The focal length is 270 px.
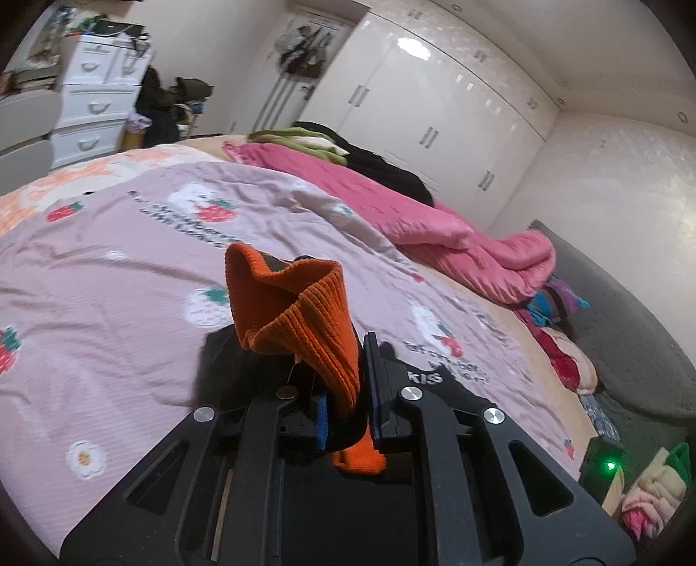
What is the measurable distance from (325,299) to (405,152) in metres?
2.703

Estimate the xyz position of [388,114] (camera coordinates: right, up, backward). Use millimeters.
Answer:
(392, 1559, -2217)

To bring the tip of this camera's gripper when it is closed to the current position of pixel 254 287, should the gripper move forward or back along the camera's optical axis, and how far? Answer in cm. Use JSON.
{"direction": "back", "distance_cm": 3.6}

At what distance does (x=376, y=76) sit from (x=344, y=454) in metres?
2.754

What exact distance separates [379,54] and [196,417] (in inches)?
112.14

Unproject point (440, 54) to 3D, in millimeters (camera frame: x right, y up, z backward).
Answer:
(913, 2194, -1841)

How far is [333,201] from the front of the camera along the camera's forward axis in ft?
2.234

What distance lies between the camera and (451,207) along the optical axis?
2.689m

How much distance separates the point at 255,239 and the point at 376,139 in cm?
231.3

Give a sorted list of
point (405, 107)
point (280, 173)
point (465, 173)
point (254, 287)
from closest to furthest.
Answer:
point (254, 287), point (280, 173), point (405, 107), point (465, 173)

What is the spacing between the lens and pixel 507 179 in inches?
97.68

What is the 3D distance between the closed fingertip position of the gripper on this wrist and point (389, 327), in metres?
0.382

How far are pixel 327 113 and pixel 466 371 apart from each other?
249.8cm

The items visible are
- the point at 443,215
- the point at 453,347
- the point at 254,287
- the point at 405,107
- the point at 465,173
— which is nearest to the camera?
the point at 254,287

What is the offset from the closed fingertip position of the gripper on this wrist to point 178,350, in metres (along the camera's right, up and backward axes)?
(-0.175, -0.041, -0.098)

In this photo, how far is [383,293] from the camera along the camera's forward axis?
0.590 m

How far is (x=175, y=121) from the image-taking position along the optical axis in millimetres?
1221

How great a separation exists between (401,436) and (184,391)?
0.225m

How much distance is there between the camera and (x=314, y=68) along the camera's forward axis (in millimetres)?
2295

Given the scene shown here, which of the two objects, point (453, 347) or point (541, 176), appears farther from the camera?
point (541, 176)

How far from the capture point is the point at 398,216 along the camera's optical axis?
0.867 m

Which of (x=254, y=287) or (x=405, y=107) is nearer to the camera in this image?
(x=254, y=287)

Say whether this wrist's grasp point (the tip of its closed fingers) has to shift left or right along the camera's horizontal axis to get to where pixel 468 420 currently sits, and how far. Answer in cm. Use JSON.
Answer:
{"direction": "right", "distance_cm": 3.7}

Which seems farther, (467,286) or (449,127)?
(449,127)

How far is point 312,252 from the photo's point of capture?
1.780 feet

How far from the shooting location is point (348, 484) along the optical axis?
0.200 metres

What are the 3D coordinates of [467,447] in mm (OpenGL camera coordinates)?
(35, -50, -61)
